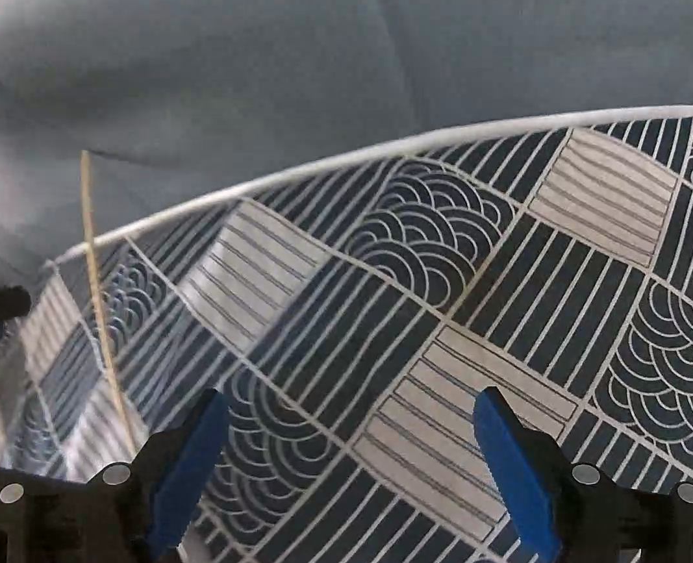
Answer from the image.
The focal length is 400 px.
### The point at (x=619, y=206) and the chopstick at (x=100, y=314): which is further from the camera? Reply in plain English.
The chopstick at (x=100, y=314).

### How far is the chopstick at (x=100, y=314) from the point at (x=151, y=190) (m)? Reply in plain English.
Just about 0.096 meters.

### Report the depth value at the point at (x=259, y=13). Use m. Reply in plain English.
Maybe 0.141 meters.

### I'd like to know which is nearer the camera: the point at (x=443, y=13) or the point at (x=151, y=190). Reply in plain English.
Going with the point at (x=443, y=13).

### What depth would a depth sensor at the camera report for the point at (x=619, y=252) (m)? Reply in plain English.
0.163 meters from the camera.

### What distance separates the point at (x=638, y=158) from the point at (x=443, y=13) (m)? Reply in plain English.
approx 0.139 meters

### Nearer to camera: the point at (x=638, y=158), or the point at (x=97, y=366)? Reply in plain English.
Looks like the point at (x=638, y=158).

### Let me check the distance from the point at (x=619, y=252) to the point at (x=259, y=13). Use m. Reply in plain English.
Roughly 0.200 meters.

